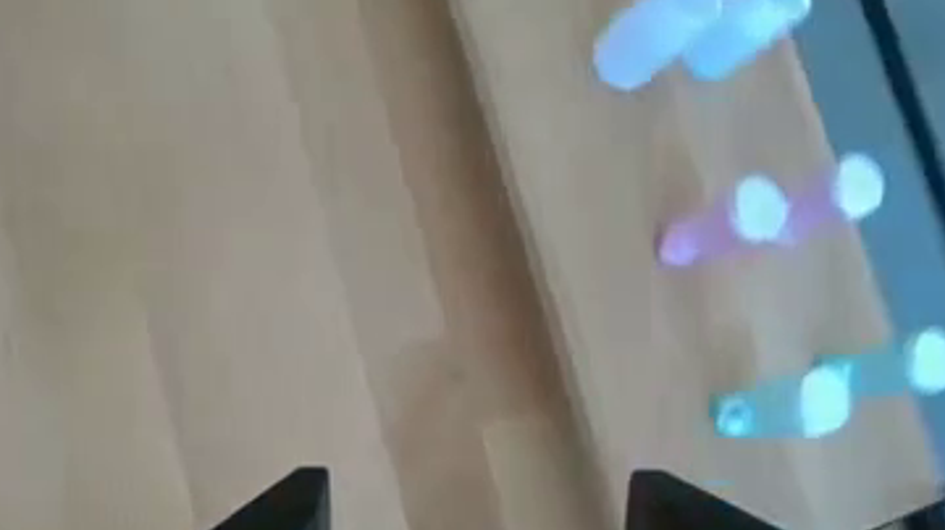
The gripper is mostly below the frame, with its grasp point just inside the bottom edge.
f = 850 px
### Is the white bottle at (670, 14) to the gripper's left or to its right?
With the gripper as reference, the white bottle at (670, 14) sits to the right.

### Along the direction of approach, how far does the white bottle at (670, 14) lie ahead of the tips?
Along where the gripper points, the separation between its tips and the white bottle at (670, 14) is 31.7 cm.

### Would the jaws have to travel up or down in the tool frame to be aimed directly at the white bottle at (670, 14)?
For pointing at the white bottle at (670, 14), the required vertical shift in the gripper frame is up.

